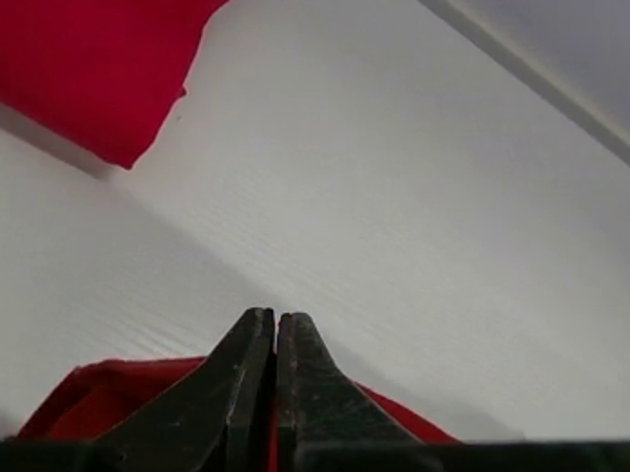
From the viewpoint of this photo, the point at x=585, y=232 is fifty-one centimetres away.
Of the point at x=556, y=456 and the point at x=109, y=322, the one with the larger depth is the point at x=109, y=322.
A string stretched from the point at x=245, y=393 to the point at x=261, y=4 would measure thirty-eight centimetres.
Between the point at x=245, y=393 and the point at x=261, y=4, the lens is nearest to the point at x=245, y=393.
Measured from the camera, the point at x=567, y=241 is fifty centimetres away.
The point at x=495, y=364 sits forty-three centimetres from the camera.
